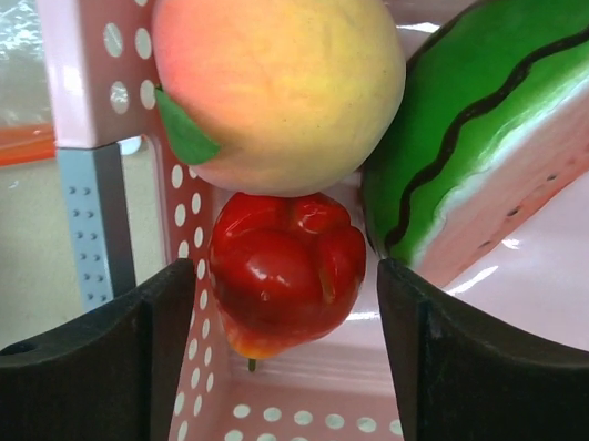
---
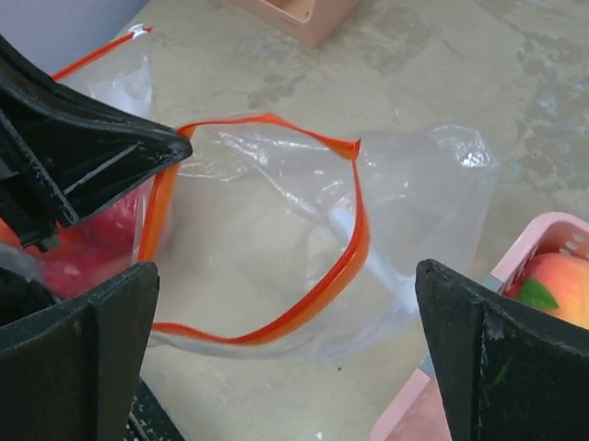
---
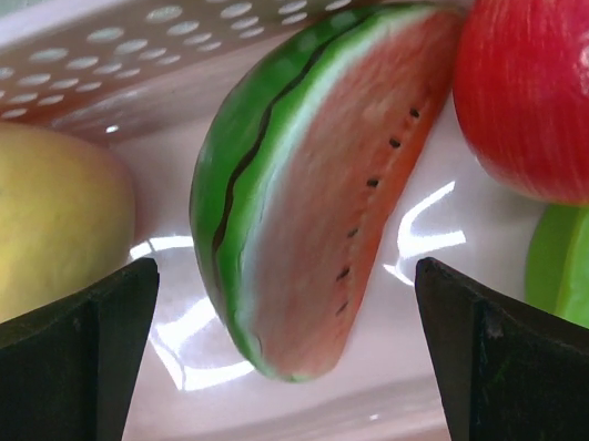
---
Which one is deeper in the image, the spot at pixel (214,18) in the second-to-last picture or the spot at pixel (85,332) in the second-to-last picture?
The spot at pixel (214,18) in the second-to-last picture.

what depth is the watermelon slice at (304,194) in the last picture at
About 12.7 cm.

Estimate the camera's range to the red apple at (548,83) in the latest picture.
About 10.1 cm.

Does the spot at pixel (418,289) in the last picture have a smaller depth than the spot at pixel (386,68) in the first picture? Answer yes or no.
No.

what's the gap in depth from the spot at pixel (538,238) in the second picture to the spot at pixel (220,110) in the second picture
About 23.0 cm.

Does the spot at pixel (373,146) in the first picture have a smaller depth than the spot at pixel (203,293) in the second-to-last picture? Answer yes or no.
Yes.

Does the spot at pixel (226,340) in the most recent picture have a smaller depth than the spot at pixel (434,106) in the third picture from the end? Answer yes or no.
No.

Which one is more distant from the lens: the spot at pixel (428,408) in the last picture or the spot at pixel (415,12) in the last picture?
The spot at pixel (428,408) in the last picture.

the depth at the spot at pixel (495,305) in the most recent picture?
About 10.0 cm.

